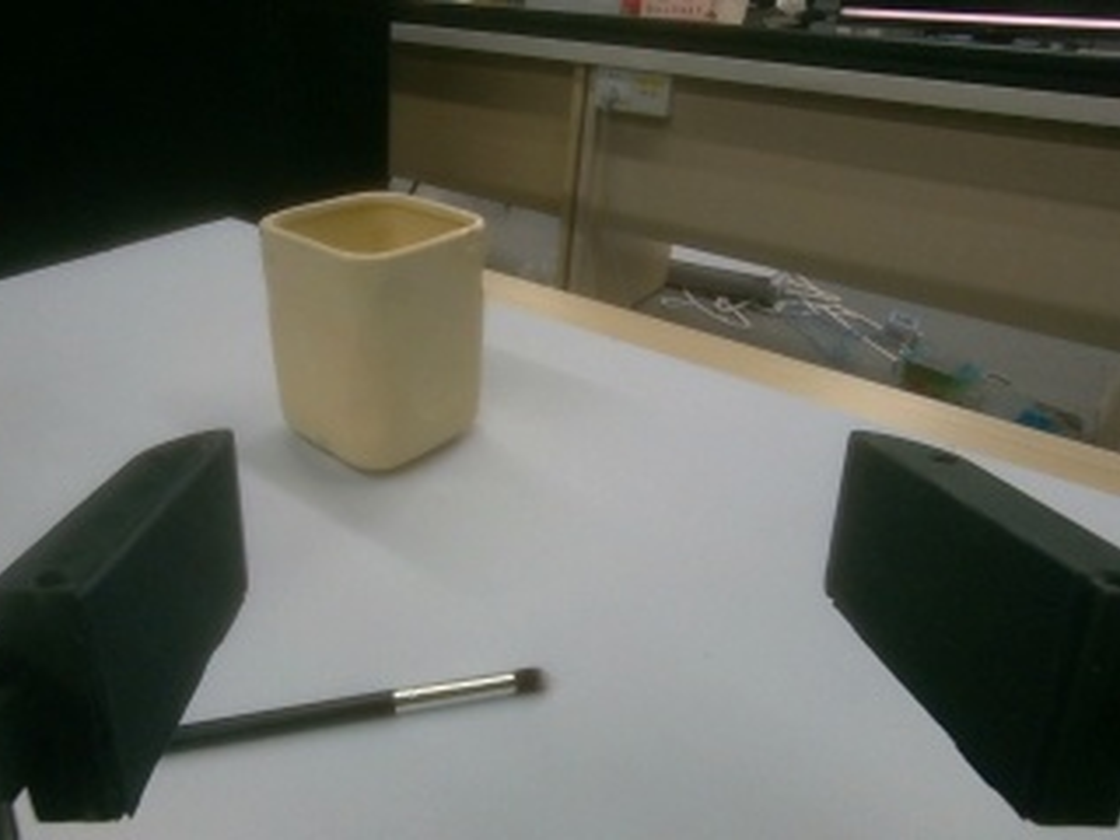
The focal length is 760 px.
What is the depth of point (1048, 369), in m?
1.724
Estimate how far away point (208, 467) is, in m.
0.077
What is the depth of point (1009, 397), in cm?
175.1
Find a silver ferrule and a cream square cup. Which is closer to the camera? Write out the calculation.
Silver ferrule: at (421, 698), depth ≈ 25.3 cm
Cream square cup: at (411, 271), depth ≈ 31.2 cm
Comparison: 25.3 < 31.2
Answer: silver ferrule
